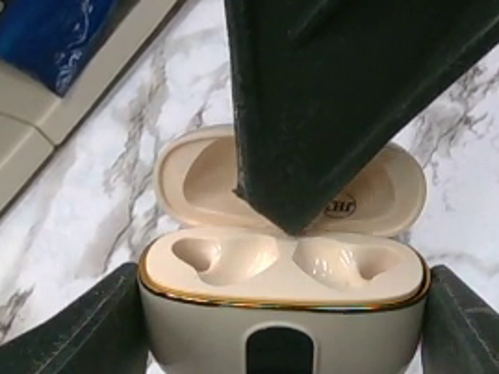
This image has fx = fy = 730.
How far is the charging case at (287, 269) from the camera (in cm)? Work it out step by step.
Actual size ≈ 5.2 cm
Opposite edges: (144, 253), (428, 285)
Apparent size = √((428 - 144)² + (285 - 253)²) = 286 px
Depth = focal length · actual size / apparent size = 730 · 5.2 / 286 = 13.3 cm
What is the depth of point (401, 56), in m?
0.12
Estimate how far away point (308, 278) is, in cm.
12.8
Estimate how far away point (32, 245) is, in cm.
44.4
